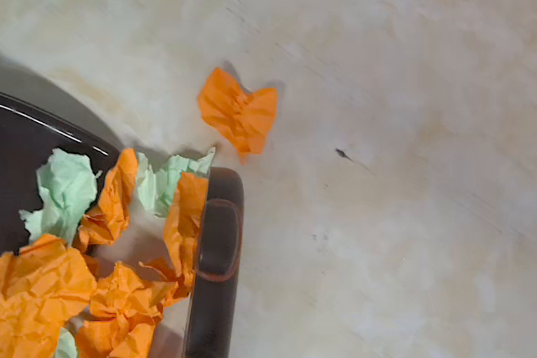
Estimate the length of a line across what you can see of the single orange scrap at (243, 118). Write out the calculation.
True size ≈ 5.3 cm
Edges: (197, 102), (271, 128)
Size in pixels = √((271 − 197)² + (128 − 102)²) = 78 px
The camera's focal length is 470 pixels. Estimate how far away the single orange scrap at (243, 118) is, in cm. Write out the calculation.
Distance = focal length × true size / size in pixels = 470 × 5.3 / 78 = 31.9 cm
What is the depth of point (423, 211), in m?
0.338
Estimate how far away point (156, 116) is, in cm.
32.0
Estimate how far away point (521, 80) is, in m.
0.363
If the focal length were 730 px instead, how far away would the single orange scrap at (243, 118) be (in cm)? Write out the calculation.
Distance = focal length × true size / size in pixels = 730 × 5.3 / 78 = 49.6 cm
